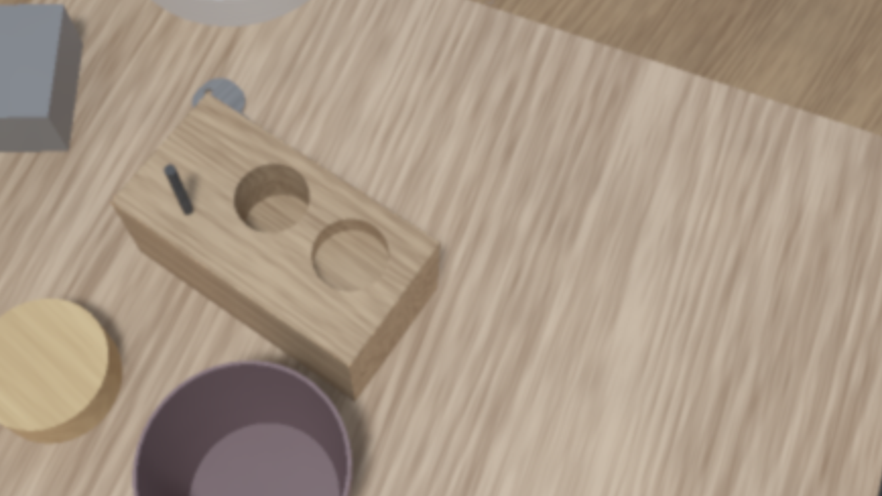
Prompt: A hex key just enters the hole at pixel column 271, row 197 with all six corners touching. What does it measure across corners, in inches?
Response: 1.2

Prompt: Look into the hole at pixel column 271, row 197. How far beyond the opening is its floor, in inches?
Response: 1.2

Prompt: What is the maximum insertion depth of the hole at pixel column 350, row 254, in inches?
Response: 0.5

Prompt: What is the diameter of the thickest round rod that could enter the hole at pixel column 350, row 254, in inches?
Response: 1.2

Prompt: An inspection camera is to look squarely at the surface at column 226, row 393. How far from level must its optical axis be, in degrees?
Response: 5

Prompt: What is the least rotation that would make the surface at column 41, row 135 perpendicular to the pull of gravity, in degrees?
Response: 90

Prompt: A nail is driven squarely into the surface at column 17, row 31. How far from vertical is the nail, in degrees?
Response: 0

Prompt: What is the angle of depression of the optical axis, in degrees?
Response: 68

